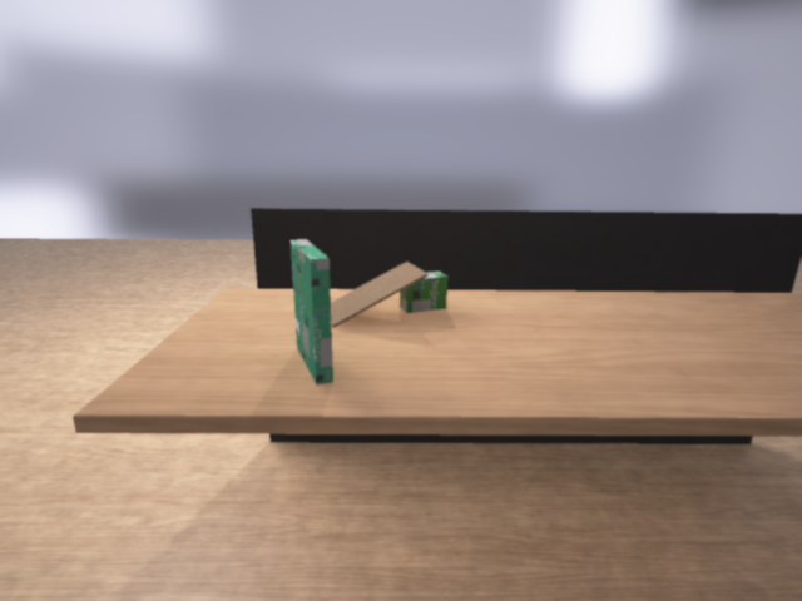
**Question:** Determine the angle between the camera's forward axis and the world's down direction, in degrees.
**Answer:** 72 degrees.

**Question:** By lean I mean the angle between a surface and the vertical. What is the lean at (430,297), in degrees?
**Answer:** 0 degrees.

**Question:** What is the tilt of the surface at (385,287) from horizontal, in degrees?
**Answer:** 24 degrees.

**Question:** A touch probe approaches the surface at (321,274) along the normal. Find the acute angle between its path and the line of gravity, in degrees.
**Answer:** 90 degrees.

